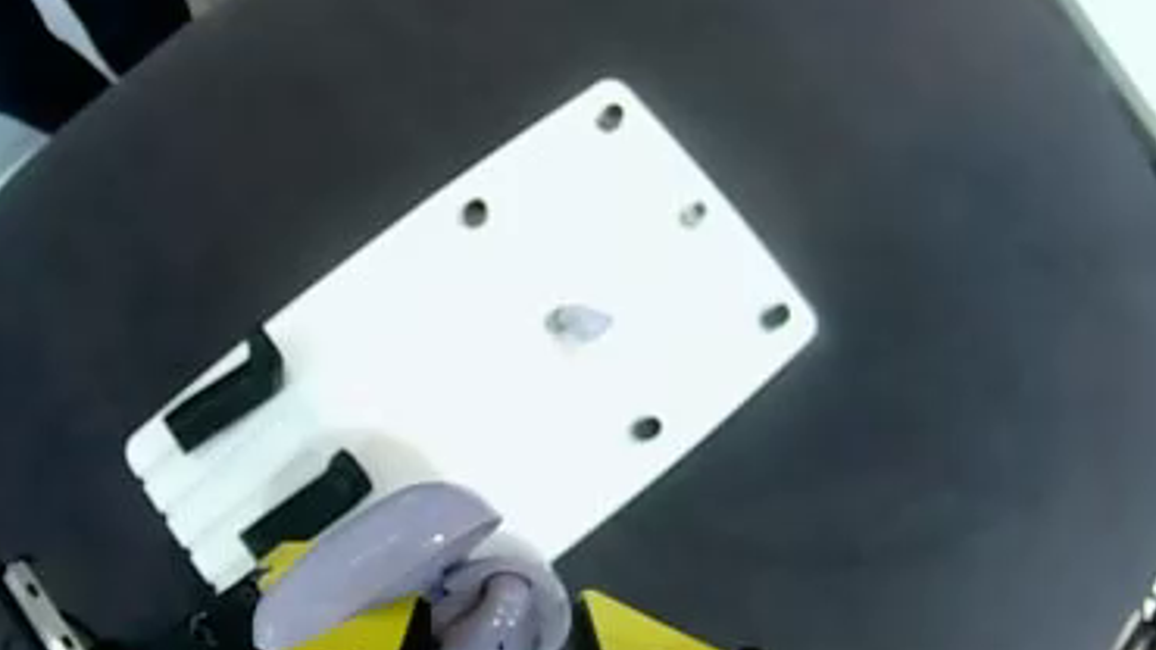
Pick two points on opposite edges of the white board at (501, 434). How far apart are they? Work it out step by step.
Real size ≈ 15.8 cm
Edges: (364, 249), (580, 540)
Size in the image = sqrt((580 - 364)^2 + (540 - 249)^2) = 362 px
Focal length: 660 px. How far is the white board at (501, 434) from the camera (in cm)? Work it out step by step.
Distance = focal length * real size / size in the image = 660 * 15.8 / 362 = 28.8 cm
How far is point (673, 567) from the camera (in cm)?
27.8
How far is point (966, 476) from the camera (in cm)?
28.9
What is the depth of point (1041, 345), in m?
0.300
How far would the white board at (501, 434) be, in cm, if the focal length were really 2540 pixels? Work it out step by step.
Distance = focal length * real size / size in the image = 2540 * 15.8 / 362 = 110.9 cm
